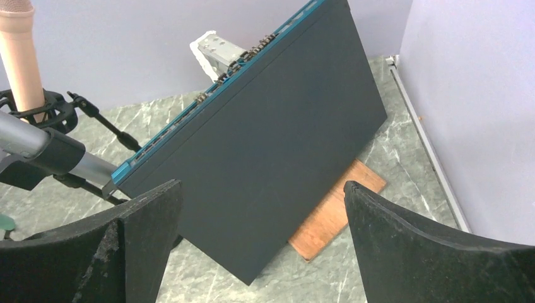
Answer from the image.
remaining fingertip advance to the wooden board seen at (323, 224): 0.147 metres.
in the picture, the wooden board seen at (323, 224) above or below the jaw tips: Below.
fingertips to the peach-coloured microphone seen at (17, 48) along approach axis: 0.228 metres.
